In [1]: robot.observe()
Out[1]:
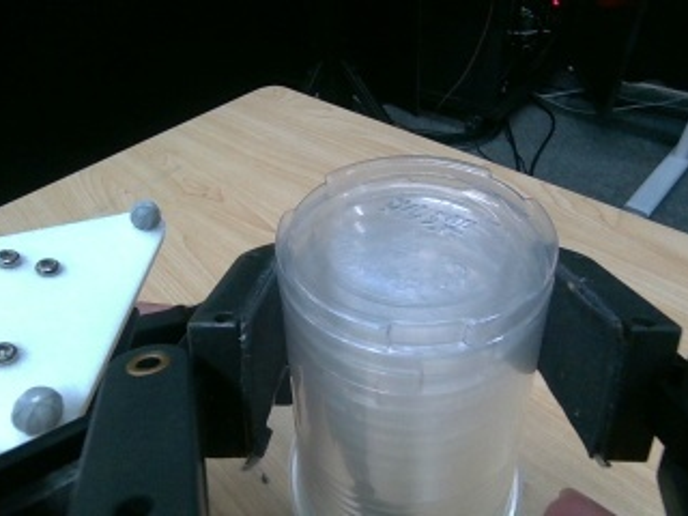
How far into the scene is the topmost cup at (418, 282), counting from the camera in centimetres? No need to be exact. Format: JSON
{"value_cm": 8}
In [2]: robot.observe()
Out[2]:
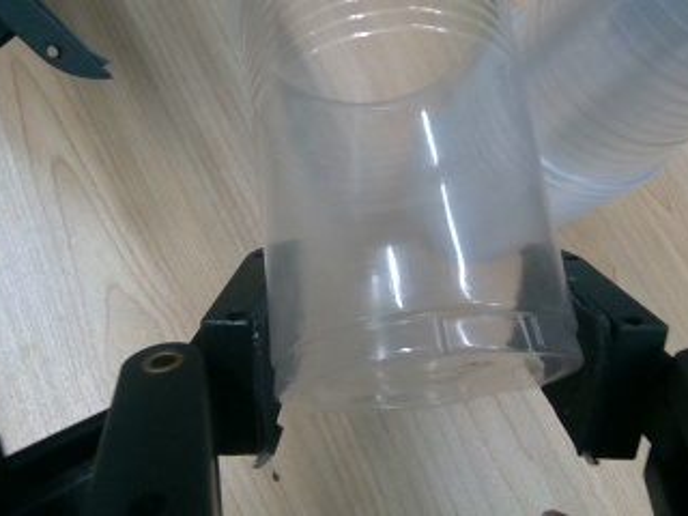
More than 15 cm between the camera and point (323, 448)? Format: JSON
{"value": true}
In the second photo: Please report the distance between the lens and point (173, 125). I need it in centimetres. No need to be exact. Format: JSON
{"value_cm": 21}
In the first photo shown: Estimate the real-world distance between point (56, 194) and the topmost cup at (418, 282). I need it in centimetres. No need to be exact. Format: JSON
{"value_cm": 47}
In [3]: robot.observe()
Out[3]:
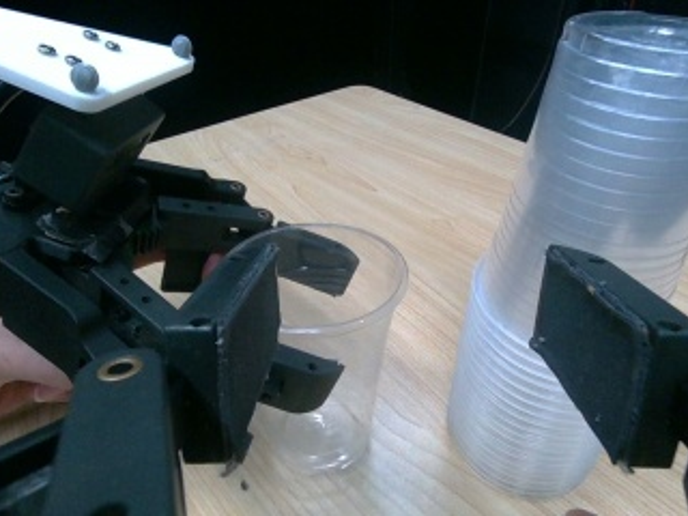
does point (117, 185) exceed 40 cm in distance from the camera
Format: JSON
{"value": false}
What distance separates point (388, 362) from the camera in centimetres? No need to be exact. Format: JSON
{"value_cm": 27}
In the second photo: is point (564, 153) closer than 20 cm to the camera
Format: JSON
{"value": true}
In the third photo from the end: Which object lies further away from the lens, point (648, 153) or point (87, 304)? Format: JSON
{"value": "point (648, 153)"}
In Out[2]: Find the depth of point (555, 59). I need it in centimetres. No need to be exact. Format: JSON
{"value_cm": 12}
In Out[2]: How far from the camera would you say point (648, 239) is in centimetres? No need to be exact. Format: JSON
{"value_cm": 26}
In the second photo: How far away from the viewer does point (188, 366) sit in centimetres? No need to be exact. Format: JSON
{"value_cm": 7}
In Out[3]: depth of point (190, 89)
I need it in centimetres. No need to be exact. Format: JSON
{"value_cm": 107}
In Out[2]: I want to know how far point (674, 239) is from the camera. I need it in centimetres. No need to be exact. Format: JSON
{"value_cm": 26}
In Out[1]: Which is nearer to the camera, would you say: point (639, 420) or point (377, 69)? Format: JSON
{"value": "point (639, 420)"}
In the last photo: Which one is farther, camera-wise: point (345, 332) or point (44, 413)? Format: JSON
{"value": "point (44, 413)"}
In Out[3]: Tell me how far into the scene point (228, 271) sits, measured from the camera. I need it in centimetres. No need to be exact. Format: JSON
{"value_cm": 9}
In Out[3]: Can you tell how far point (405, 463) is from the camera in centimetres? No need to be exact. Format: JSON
{"value_cm": 22}
